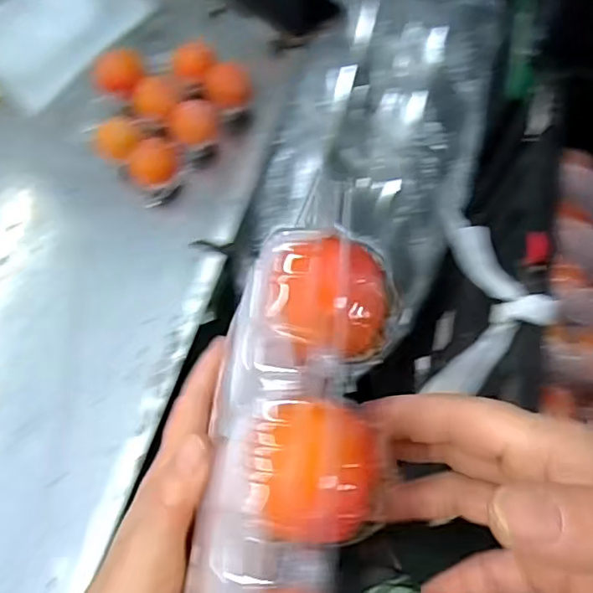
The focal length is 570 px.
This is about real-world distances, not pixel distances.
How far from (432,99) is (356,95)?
87 mm

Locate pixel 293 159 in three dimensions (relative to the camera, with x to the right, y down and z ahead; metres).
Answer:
(-0.003, -0.147, 0.614)

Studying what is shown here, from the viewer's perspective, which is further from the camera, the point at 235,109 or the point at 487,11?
the point at 487,11

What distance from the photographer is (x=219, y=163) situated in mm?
612

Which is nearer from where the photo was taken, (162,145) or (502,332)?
(502,332)

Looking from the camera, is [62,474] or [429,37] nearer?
[62,474]

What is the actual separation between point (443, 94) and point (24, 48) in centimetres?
47.1

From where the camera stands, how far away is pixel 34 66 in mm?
640

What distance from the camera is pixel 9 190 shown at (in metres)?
0.598

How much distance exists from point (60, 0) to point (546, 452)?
70.0cm

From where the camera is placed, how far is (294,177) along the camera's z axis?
2.002ft

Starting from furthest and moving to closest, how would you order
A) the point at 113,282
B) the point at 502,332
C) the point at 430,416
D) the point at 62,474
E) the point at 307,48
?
the point at 307,48 > the point at 113,282 > the point at 62,474 > the point at 502,332 > the point at 430,416

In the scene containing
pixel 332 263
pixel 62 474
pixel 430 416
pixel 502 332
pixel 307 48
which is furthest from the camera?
pixel 307 48

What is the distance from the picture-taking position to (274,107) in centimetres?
62.6

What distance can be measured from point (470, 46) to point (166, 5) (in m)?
0.364

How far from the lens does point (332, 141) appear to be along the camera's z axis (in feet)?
2.092

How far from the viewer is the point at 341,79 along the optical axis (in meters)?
0.668

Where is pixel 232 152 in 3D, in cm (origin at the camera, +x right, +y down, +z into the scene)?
(-6.9, -15.6, 61.9)

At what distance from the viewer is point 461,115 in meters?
0.656

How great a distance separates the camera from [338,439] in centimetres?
18.4

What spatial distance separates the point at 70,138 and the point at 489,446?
0.581 metres

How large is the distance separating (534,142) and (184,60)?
1.146 feet

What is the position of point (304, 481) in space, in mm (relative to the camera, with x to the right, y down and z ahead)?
(2, 57, 178)
